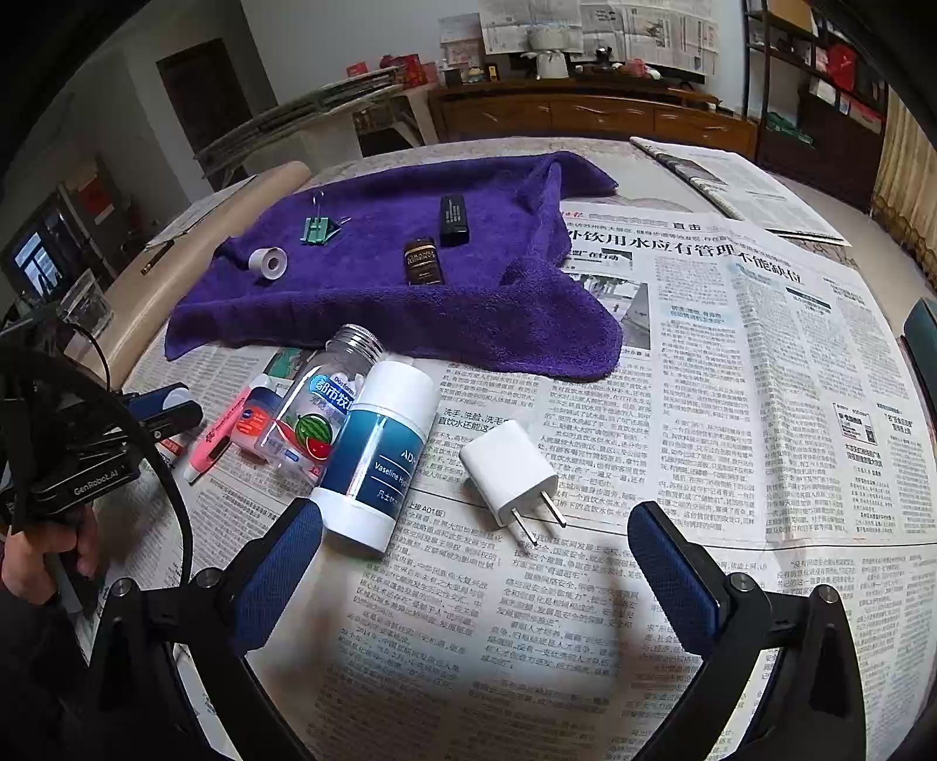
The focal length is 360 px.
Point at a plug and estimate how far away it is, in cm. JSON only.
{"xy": [508, 473], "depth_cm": 12.5}
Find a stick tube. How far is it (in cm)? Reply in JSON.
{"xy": [381, 449], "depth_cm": 13.2}
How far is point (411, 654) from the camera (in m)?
0.114
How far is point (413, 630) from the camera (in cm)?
11.9
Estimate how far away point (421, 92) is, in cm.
146.9
